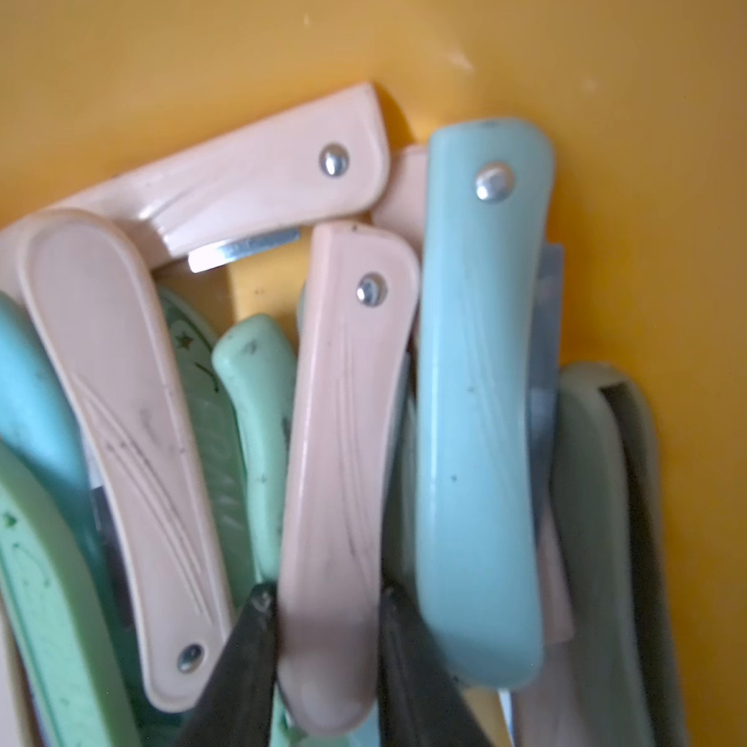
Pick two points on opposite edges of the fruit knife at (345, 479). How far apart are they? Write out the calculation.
Actual size ≈ 1.8 cm
Opposite edges: (288, 473), (386, 484)
Size in pixels = √((386 - 288)² + (484 - 473)²) = 99 px
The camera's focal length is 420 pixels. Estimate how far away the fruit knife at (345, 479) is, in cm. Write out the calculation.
Distance from the camera = focal length × actual size / size in pixels = 420 × 1.8 / 99 = 7.6 cm
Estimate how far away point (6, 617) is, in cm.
8.3
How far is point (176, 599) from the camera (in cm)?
8.6
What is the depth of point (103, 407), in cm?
7.9
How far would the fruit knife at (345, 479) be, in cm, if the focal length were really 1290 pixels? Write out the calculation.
Distance from the camera = focal length × actual size / size in pixels = 1290 × 1.8 / 99 = 23.5 cm
